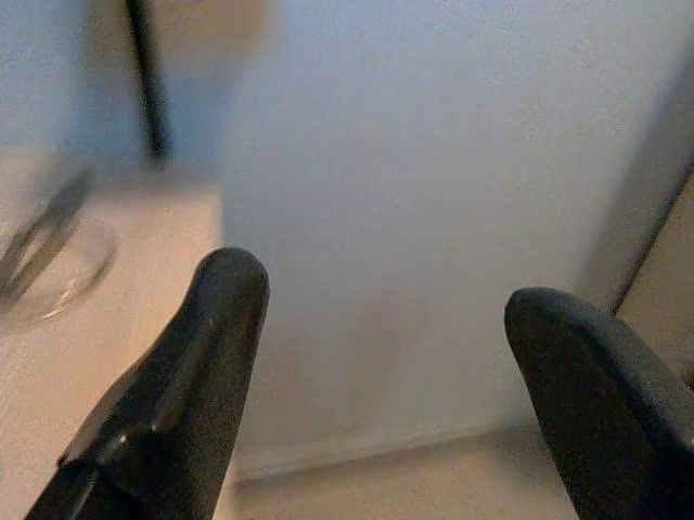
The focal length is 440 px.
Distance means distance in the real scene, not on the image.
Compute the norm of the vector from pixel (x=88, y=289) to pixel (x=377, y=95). ~35.4 cm
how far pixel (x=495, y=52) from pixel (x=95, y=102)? ~42.1 cm
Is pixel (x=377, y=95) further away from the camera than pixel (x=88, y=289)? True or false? true
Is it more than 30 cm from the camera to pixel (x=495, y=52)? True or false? true
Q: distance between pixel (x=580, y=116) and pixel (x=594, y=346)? ~62.2 cm
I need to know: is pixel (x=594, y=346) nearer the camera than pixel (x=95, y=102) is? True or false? true
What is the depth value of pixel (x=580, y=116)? ~59.1 cm
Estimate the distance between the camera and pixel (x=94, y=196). ~36.3 cm
